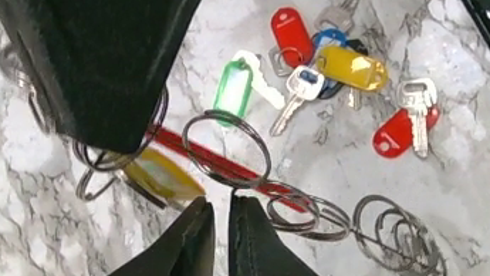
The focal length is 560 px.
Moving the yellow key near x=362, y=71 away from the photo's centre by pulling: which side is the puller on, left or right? Right.
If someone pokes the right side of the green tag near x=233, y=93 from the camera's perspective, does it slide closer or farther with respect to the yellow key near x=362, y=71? Farther.
